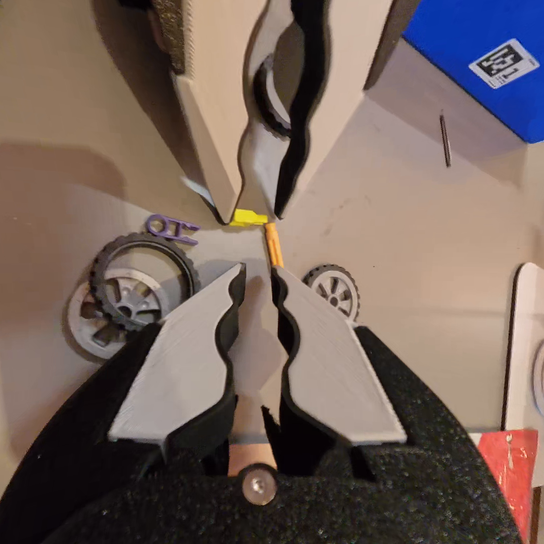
From the camera, how far is the spot at [146, 182]?
Options: 14 centimeters | 31 centimeters | 20 centimeters
14 centimeters
Can you tell how much farther the camera is from the spot at [86, 223] than from the spot at [120, 375]?
Options: 5 centimeters | 7 centimeters
5 centimeters
how far away is the spot at [389, 402] from the camera in this shot
Options: 3 centimeters | 7 centimeters
7 centimeters
